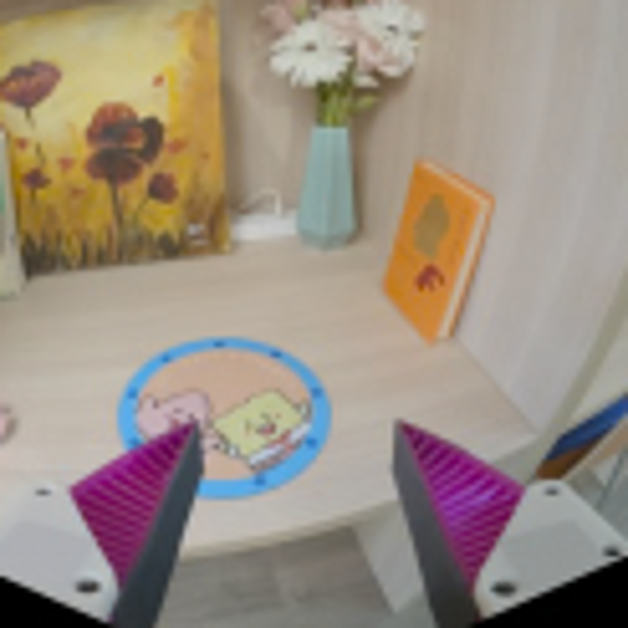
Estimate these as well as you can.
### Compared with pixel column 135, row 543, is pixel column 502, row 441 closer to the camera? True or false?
False

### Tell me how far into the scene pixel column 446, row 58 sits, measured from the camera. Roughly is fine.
Looking through the camera, pixel column 446, row 58 is about 45 cm away.

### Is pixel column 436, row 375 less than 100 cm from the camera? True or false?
True

